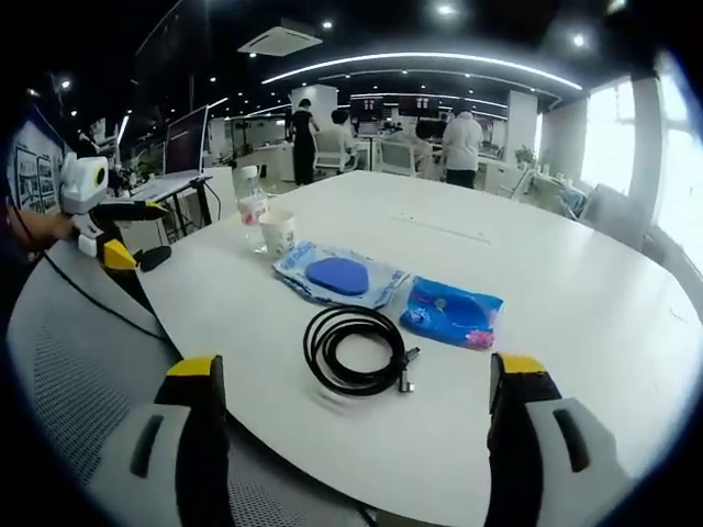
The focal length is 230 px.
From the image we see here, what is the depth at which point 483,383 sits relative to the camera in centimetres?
21.0

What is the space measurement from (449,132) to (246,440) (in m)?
2.874

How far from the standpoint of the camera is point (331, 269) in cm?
39.1

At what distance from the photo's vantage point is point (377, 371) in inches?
8.90

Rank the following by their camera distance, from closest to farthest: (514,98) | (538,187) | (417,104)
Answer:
(538,187) → (417,104) → (514,98)

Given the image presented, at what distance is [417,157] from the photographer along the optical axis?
8.272ft

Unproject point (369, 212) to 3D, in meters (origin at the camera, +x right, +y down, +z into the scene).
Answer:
(0.041, -0.135, 0.664)

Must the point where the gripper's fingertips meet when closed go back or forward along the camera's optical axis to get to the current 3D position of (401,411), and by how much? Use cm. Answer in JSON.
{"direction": "forward", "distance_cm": 6.7}

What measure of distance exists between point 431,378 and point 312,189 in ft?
2.733

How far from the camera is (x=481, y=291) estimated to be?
1.166 ft

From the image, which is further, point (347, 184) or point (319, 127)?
point (319, 127)

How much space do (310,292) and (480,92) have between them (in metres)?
5.900

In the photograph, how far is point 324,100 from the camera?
407.9cm

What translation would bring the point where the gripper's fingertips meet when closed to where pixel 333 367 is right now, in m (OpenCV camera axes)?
(-0.036, 0.064, 0.108)

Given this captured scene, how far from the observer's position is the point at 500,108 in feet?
12.248

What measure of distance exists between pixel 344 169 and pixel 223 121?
12.067 feet

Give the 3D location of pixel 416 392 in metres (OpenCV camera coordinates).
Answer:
(0.065, 0.143, 0.212)

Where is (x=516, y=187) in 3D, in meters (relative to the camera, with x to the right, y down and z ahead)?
(2.091, -0.932, 2.376)

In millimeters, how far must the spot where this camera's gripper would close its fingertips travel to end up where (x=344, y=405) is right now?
122

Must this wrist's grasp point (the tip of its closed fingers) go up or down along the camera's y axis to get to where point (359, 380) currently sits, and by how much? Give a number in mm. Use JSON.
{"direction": "down", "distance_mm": 74}

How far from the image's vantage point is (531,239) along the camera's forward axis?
53.8 centimetres

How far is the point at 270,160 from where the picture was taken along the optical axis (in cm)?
433.6

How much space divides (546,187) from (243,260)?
3236mm

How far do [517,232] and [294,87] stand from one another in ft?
18.956

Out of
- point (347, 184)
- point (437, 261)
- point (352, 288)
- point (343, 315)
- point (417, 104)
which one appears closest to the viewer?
point (343, 315)

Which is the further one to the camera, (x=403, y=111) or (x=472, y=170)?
(x=403, y=111)
